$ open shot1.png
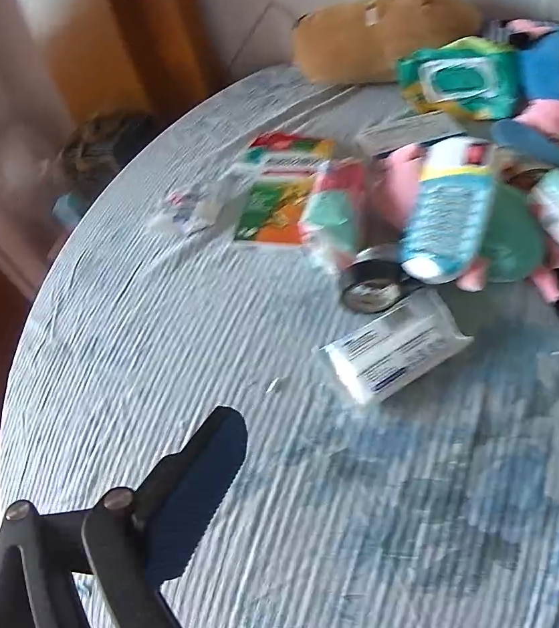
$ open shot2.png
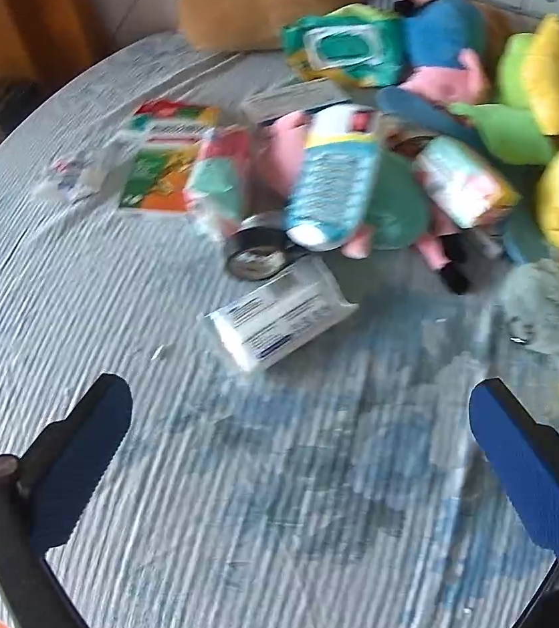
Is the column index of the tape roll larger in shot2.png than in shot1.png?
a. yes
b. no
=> b
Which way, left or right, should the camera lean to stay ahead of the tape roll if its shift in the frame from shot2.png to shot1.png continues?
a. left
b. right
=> b
